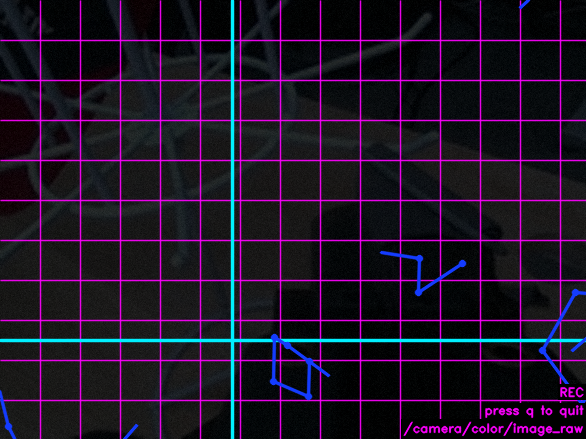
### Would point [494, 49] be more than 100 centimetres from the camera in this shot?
Yep

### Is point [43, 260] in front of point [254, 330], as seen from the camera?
Nope

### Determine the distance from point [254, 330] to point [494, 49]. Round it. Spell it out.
One hundred fifty-nine centimetres

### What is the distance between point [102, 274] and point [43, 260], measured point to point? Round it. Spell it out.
Five centimetres

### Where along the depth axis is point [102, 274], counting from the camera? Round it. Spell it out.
Forty-six centimetres

